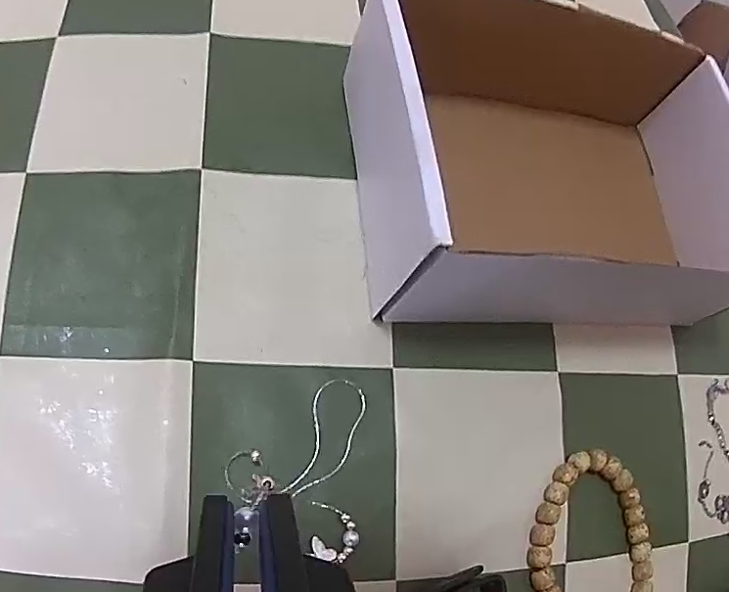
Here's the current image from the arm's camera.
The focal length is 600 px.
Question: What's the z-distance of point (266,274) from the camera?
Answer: About 230 mm.

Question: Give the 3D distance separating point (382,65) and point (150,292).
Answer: About 122 mm.

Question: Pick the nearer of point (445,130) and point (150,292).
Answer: Point (150,292).

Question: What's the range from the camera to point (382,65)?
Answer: About 210 mm.

